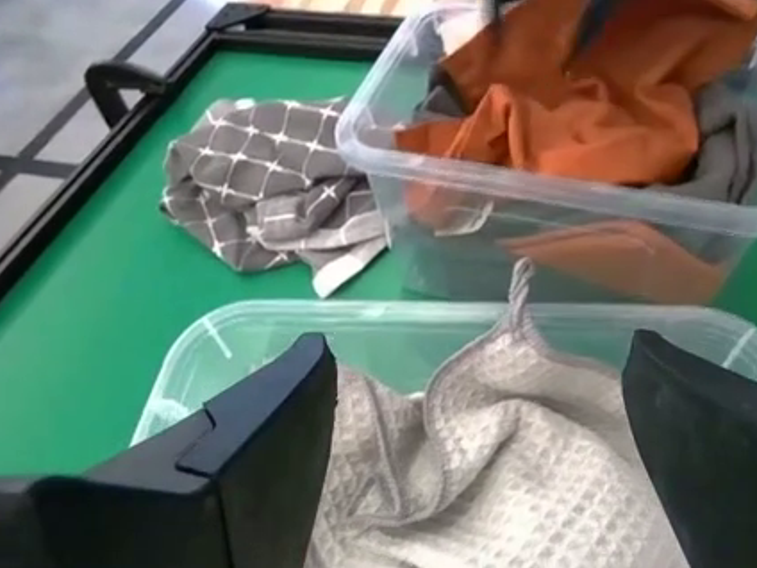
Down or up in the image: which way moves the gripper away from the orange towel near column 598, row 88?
Down
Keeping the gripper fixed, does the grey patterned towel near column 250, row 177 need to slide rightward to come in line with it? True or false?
True
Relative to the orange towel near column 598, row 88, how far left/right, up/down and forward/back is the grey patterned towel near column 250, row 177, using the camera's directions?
0.255 metres left, 0.041 metres down and 0.110 metres forward
